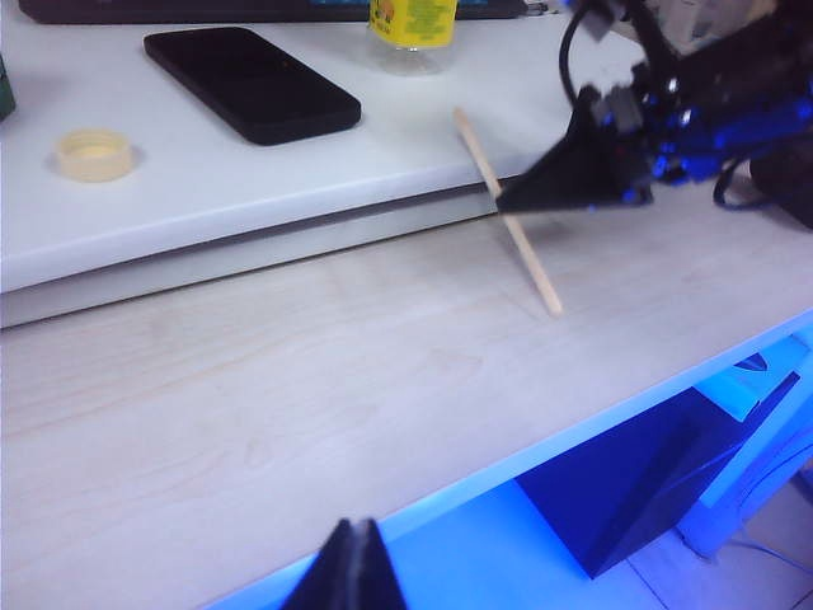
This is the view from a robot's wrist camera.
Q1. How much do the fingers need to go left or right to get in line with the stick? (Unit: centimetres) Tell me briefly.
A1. Just about 8.8 cm to the right.

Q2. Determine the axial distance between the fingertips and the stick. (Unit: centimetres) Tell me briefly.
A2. 25.9 cm.

